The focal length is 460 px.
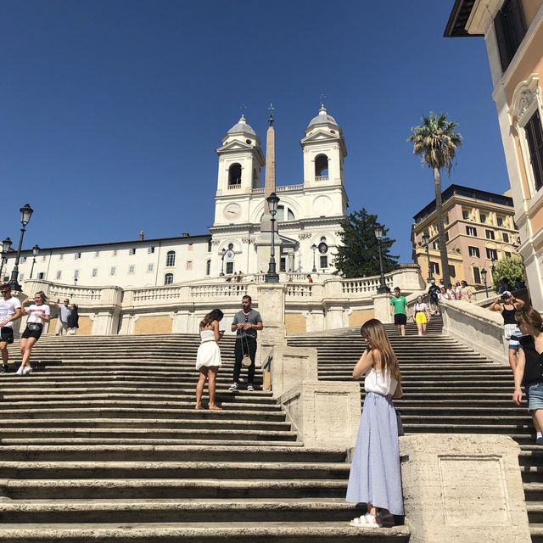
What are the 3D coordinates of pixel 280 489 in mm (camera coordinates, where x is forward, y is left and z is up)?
(4746, -93, -2260)

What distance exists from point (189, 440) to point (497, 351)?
27.2ft

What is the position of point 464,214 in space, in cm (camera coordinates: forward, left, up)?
(7338, -3100, 920)

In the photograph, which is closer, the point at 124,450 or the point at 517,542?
the point at 517,542

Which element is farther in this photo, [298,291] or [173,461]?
[298,291]

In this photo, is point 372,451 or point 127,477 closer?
point 372,451

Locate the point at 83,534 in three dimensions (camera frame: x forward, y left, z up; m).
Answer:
(3.70, 1.52, -2.13)

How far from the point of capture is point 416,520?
373 centimetres

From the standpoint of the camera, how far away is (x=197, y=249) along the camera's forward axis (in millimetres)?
75812

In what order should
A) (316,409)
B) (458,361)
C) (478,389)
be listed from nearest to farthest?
(316,409) < (478,389) < (458,361)

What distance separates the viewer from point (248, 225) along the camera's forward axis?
237ft

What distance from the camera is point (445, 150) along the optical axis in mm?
37781

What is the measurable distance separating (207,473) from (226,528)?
49.0 inches

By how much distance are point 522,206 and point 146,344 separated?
43.1 ft

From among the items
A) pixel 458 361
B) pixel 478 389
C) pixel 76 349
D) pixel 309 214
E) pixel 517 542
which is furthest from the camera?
pixel 309 214

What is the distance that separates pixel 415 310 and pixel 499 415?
869 centimetres

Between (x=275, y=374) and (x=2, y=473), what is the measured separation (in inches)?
174

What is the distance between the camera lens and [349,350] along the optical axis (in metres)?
13.1

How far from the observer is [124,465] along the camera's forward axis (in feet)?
16.4

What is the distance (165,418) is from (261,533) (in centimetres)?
358

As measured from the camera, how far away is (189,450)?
5.54m

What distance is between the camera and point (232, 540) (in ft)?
12.5

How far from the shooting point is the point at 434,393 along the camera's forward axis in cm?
868
